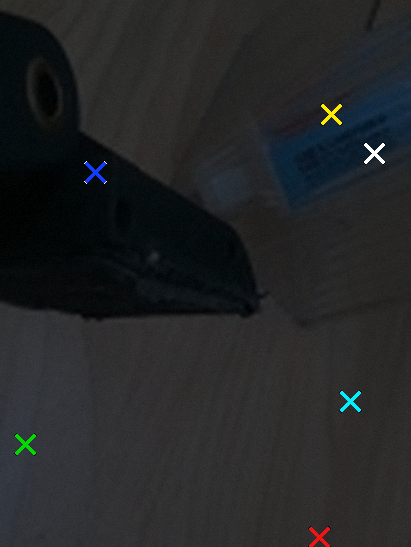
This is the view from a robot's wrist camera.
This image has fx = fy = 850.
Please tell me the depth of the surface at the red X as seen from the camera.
Roughly 297 millimetres.
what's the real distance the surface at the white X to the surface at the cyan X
Roughly 120 millimetres.
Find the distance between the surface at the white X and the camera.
Roughly 249 millimetres.
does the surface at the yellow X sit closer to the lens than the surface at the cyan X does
Yes.
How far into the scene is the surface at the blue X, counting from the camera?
Roughly 74 millimetres.
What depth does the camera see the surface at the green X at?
Roughly 230 millimetres.
